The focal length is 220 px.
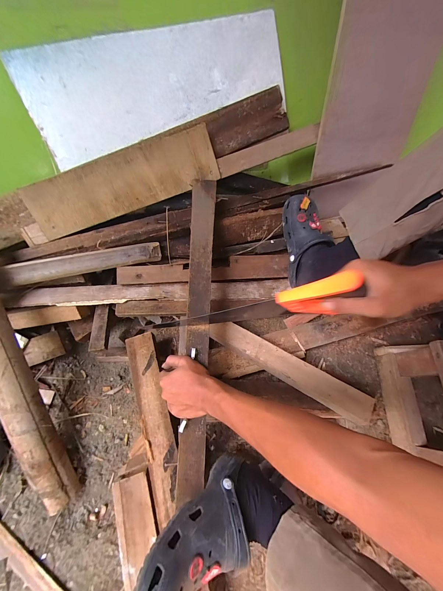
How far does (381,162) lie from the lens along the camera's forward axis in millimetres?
681

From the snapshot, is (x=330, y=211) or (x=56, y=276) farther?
(x=330, y=211)

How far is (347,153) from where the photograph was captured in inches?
25.72

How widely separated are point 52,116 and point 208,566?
843 mm

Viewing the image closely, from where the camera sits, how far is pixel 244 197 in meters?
0.60

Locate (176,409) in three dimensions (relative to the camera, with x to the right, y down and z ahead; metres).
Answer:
(-0.078, 0.199, 0.390)

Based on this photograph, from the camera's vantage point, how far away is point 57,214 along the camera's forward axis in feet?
1.65

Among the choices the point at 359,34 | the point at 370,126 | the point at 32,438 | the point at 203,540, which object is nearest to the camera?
the point at 203,540

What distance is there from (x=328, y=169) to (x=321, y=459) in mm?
731

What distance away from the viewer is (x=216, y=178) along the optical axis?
574mm

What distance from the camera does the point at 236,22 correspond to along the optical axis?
0.52 metres

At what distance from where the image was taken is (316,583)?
0.25m

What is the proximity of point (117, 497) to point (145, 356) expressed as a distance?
25.0 cm

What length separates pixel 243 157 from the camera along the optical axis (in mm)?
577

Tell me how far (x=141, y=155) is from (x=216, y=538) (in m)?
0.71

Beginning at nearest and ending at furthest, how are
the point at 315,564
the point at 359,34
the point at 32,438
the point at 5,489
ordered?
1. the point at 315,564
2. the point at 32,438
3. the point at 5,489
4. the point at 359,34

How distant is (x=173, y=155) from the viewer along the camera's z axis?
528 mm

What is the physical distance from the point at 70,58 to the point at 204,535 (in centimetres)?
88.1

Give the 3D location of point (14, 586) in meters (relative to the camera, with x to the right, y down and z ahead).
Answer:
(-0.381, 0.535, 0.412)

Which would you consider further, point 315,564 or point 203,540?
point 203,540

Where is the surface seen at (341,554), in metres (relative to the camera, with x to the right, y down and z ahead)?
(0.143, 0.310, 0.269)

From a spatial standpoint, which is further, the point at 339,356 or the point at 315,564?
the point at 339,356

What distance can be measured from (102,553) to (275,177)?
100.2 cm
